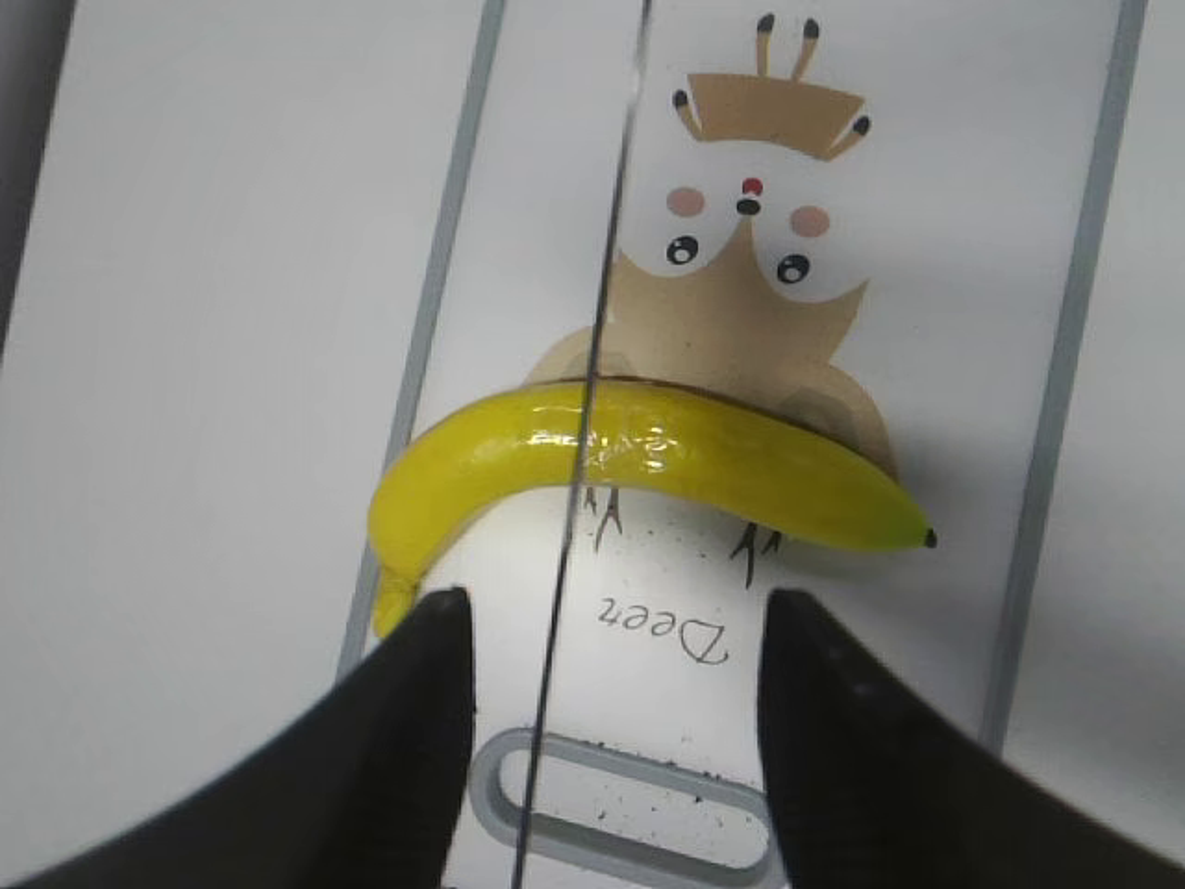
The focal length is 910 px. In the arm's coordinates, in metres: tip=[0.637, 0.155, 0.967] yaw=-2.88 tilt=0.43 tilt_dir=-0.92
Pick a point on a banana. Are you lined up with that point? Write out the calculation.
Banana: at (660, 436)
Where the gripper would land: (703, 534)
Gap right in the picture ≈ -0.012 m
Gap up in the picture ≈ 0.033 m
Picture right, in the arm's axes = (cos(yaw), sin(yaw)) = (cos(-2.88), sin(-2.88)) = (-0.966, -0.259)
Picture up, in the arm's axes = (-sin(yaw), cos(yaw)) = (0.259, -0.966)
Move = gap right × picture right + gap up × picture up = -0.012 × (-0.966, -0.259) + 0.033 × (0.259, -0.966) = (0.020, -0.029) m
Goal = tip + move = (0.637, 0.155) + (0.020, -0.029) = (0.657, 0.126) m
Length of the move = √(0.020² + (-0.029)²) = 0.035 m
Lined up (within 0.02 m)? 0.035 ≥ 0.02, so no
